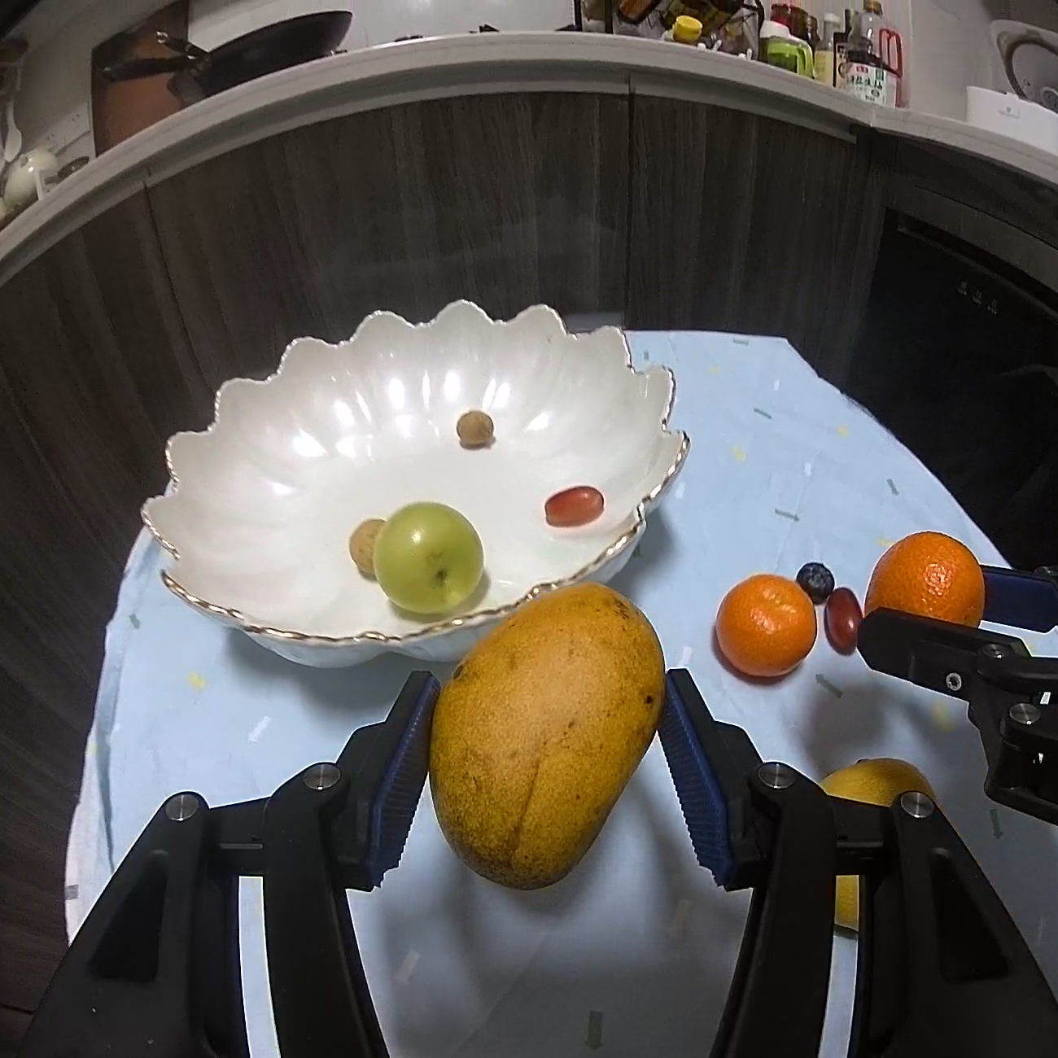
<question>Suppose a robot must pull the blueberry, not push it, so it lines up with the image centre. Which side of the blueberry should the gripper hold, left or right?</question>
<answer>left</answer>
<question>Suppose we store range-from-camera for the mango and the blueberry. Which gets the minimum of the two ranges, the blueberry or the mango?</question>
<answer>the mango</answer>
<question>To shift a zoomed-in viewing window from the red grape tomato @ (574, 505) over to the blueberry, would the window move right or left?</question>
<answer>right</answer>
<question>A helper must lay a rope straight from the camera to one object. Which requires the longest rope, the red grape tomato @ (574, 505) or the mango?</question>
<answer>the red grape tomato</answer>
